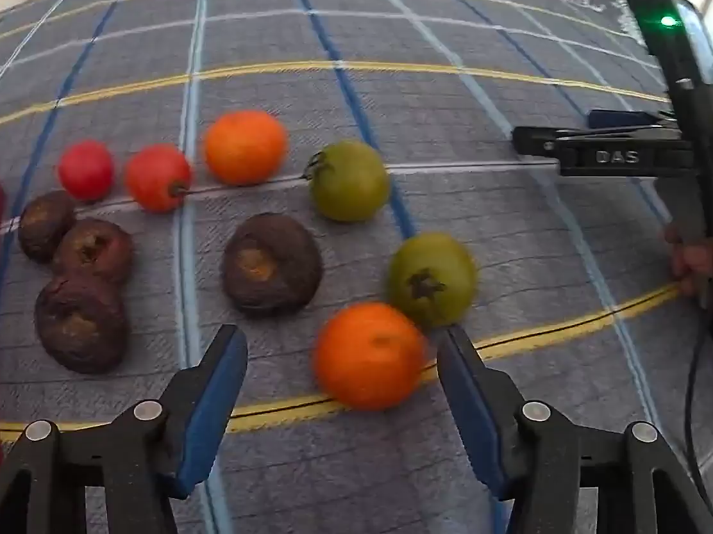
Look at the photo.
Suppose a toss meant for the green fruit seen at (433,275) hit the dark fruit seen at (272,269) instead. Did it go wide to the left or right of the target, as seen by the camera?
Left
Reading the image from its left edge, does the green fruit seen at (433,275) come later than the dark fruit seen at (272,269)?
Yes
